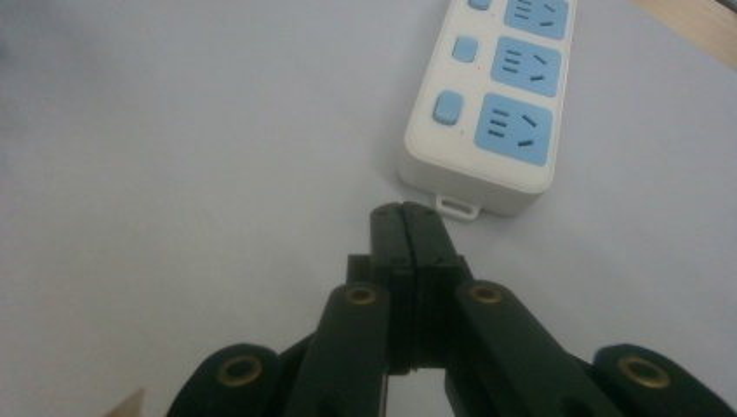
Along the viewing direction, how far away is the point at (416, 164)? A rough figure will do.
The depth is 18 cm.
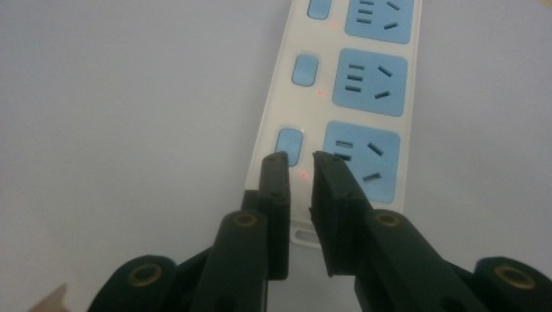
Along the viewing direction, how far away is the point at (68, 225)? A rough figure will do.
The depth is 15 cm.
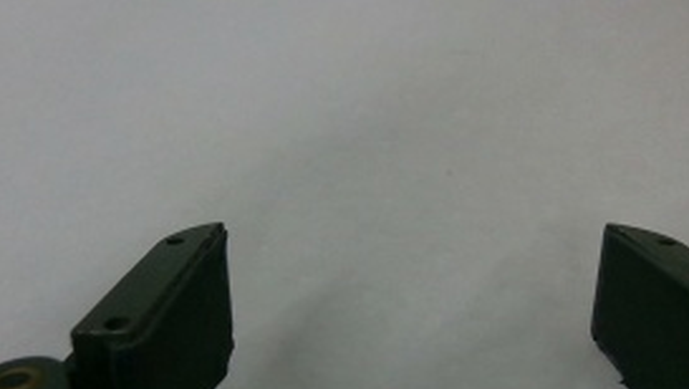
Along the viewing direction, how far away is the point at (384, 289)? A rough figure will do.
The depth is 12 cm.
